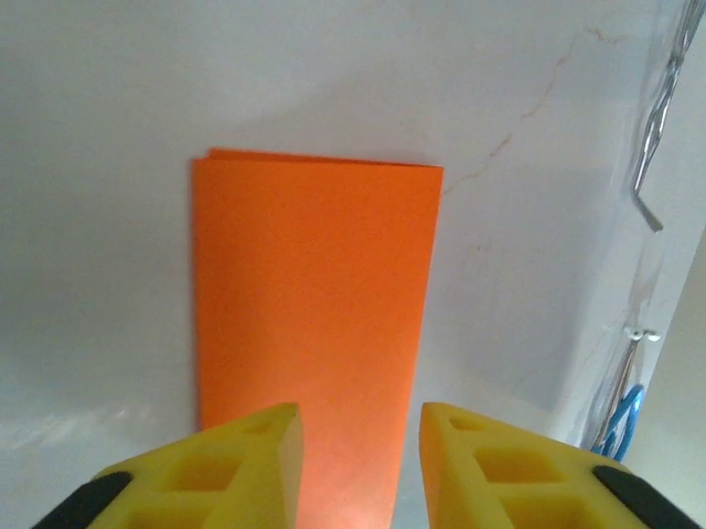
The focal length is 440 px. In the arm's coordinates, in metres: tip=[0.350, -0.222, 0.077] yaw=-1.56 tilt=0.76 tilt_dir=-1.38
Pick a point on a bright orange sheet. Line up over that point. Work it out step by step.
Bright orange sheet: pixel (312, 247)
Going straight down, the gripper lands at: (234, 335)
Gap right in the picture ≈ 0.030 m
Gap up in the picture ≈ 0.023 m
Picture right, in the arm's axes = (cos(yaw), sin(yaw)) = (cos(-1.56), sin(-1.56)) = (0.011, -1.000)
Picture up, in the arm's axes = (-sin(yaw), cos(yaw)) = (1.000, 0.011)
Move = gap right × picture right + gap up × picture up = 0.030 × (0.011, -1.000) + 0.023 × (1.000, 0.011) = (0.023, -0.030) m
New position = tip + move = (0.350, -0.222) + (0.023, -0.030) = (0.373, -0.252) m
Length of the move = √(0.023² + (-0.030)²) = 0.038 m
Lined up before the move (within 0.02 m)? 0.038 ≥ 0.02, so no
